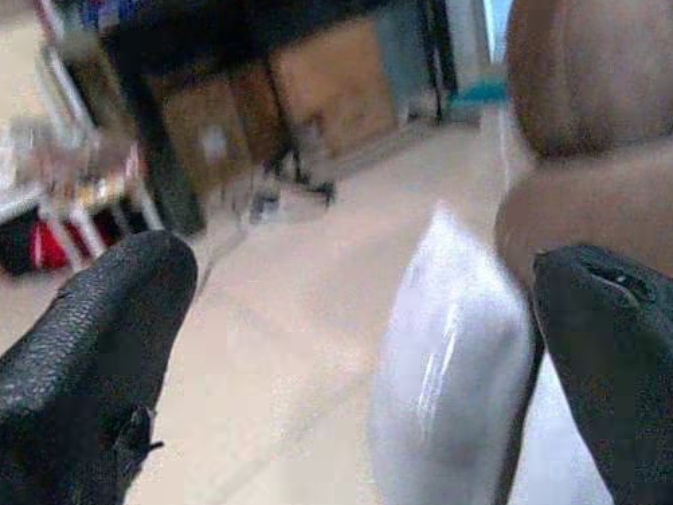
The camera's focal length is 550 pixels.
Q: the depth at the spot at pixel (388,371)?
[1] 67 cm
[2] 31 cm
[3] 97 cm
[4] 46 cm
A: [1]
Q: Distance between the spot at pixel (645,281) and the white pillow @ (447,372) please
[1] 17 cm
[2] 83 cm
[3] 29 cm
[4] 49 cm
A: [4]
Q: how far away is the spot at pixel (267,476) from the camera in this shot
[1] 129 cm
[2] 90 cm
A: [2]
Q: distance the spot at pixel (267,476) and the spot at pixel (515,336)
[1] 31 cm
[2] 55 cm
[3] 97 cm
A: [2]
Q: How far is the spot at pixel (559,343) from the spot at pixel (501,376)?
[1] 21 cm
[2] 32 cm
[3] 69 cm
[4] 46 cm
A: [4]
